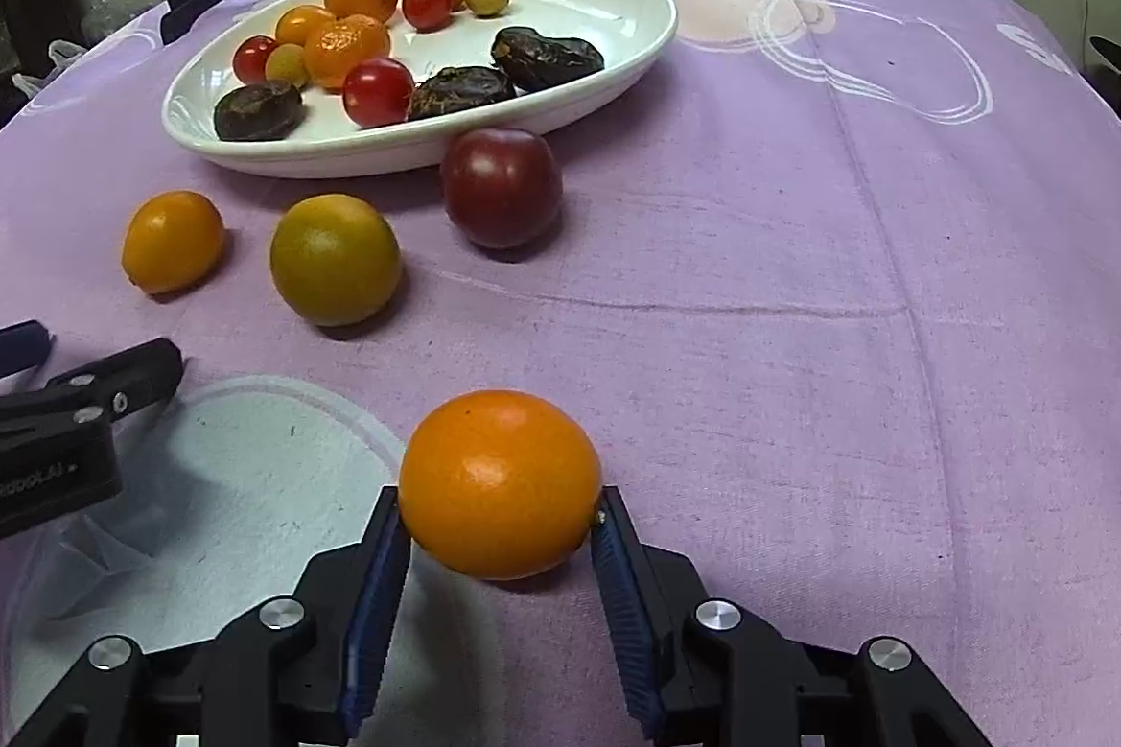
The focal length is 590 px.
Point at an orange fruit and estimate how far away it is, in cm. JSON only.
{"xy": [501, 478], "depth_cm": 9.9}
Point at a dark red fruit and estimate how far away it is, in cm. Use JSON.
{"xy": [501, 178], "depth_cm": 16.7}
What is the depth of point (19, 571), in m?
0.131
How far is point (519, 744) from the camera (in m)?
0.102
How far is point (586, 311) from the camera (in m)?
0.170
